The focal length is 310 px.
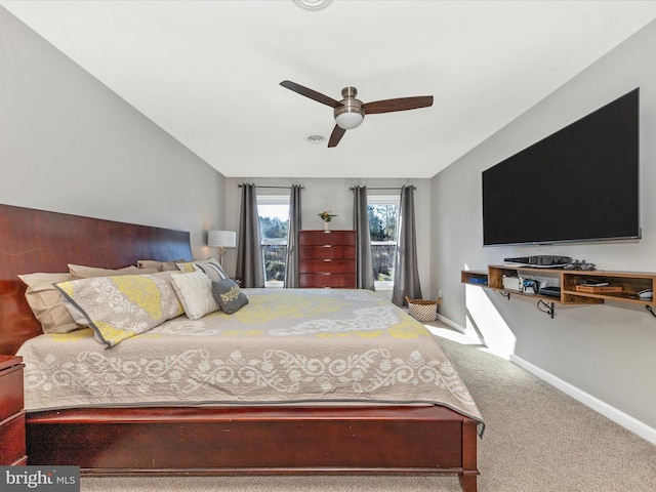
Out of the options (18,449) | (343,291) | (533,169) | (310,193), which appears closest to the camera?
(18,449)

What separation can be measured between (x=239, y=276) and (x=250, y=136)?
2.61m

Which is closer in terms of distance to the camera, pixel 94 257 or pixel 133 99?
pixel 94 257

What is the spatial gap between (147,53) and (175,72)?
224 millimetres

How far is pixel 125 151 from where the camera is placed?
8.69 ft

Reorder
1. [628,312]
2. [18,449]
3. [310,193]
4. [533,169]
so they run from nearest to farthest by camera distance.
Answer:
1. [18,449]
2. [628,312]
3. [533,169]
4. [310,193]

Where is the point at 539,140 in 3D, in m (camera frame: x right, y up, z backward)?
(1.77, 0.88, -2.59)

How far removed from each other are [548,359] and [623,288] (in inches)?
44.3

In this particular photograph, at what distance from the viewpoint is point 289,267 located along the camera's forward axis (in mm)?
5391

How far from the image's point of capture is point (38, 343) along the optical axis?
5.12 ft

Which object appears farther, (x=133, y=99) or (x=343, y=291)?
(x=343, y=291)

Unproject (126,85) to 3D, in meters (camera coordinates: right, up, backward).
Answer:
(-1.56, 1.24, -2.39)

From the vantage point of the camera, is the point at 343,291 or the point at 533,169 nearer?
the point at 533,169

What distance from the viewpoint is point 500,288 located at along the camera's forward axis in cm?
280

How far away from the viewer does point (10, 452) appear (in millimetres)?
1330

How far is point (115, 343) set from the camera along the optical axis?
60.8 inches

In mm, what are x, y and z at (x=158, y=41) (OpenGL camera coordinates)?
(-1039, 1252, -1896)

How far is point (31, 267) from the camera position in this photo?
1717 mm

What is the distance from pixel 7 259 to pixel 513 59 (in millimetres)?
3252

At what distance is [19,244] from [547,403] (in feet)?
11.8

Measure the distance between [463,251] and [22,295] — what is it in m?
4.33

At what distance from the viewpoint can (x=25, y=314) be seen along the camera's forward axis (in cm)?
165

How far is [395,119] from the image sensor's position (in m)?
3.02
